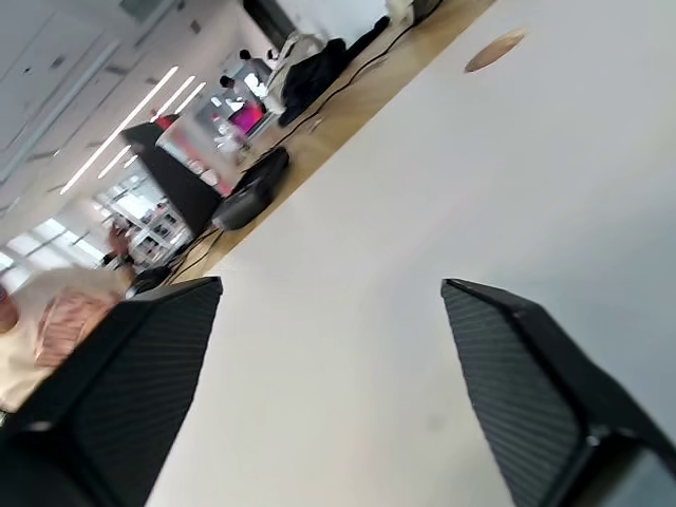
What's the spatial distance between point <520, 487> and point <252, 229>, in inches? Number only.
17.0

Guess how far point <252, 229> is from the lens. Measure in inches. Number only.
17.7

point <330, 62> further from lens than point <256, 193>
yes

